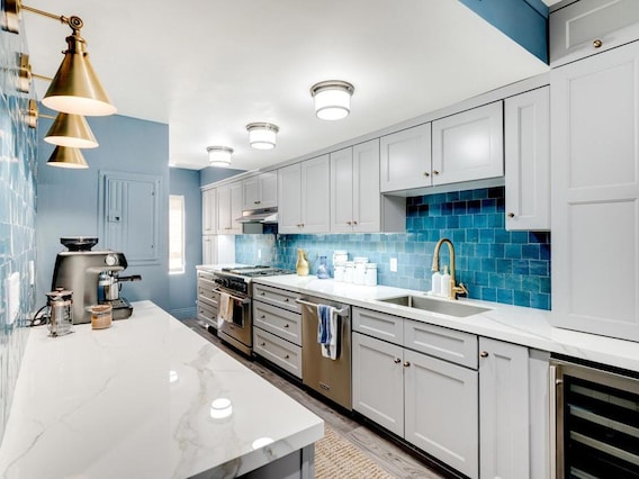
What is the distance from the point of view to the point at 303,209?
3.82 m

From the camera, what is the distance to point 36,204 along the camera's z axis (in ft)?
6.89

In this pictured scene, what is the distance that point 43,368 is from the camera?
124 cm

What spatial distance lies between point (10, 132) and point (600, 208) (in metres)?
2.33

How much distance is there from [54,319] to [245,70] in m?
1.57

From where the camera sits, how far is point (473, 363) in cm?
193

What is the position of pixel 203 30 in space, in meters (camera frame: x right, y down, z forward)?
(-0.51, -0.90, 1.52)

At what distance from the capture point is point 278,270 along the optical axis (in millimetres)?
4639

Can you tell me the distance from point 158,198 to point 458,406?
2.41 meters

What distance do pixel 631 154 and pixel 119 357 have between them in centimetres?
233

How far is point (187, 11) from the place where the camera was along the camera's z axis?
4.53 ft

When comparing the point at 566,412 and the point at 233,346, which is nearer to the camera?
the point at 566,412

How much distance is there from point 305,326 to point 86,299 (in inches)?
68.8

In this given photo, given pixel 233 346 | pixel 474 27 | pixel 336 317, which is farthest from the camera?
pixel 233 346

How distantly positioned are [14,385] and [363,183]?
8.52ft

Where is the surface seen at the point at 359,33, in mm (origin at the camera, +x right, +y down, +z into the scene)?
(173, -905, 1560)

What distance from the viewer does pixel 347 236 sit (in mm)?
3786

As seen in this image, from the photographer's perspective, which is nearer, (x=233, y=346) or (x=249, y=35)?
(x=249, y=35)

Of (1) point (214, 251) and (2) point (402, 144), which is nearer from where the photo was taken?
(2) point (402, 144)

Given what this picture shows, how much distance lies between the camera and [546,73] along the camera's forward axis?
195 centimetres

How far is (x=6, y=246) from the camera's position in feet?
2.94

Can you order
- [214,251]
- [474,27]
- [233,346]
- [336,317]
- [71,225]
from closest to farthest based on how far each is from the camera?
[474,27] < [71,225] < [336,317] < [233,346] < [214,251]

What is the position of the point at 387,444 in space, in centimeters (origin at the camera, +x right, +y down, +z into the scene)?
(45, 138, 239)
